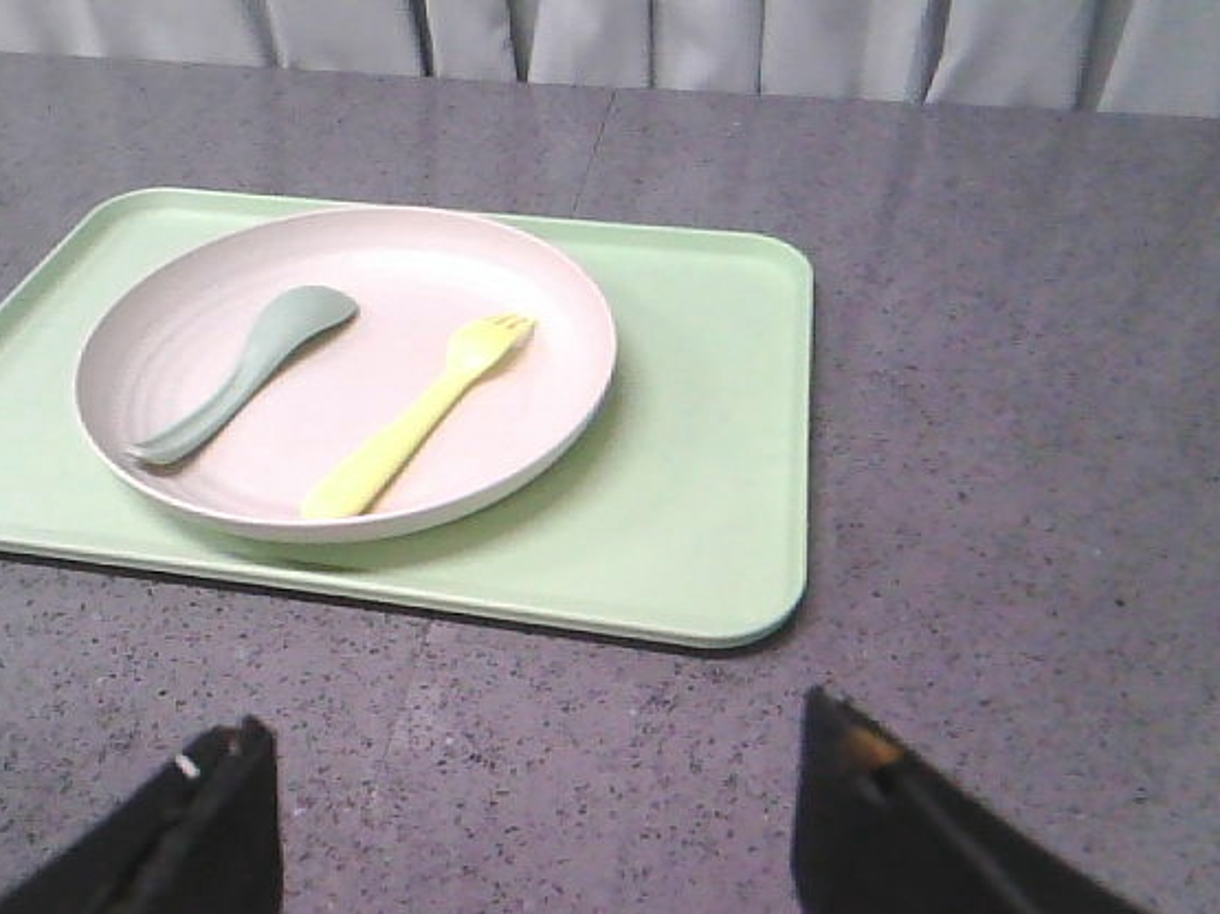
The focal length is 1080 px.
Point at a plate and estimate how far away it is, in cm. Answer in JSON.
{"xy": [425, 273], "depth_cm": 52.8}
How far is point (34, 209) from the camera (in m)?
0.62
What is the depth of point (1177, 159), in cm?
62.0
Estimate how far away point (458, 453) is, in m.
0.44
